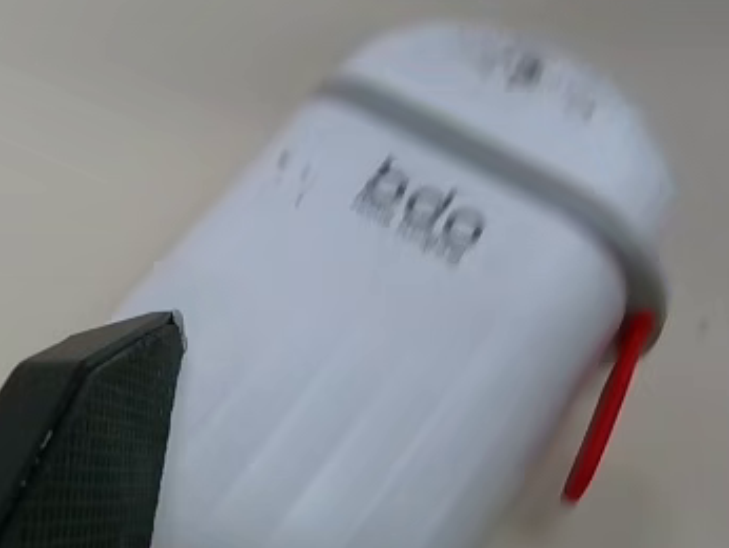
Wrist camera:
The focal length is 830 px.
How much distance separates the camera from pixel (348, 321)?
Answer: 4.3 inches
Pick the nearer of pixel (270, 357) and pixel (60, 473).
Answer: pixel (60, 473)
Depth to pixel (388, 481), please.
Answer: 3.7 inches
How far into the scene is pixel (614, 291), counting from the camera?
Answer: 4.8 inches
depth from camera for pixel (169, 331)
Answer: 4.1 inches
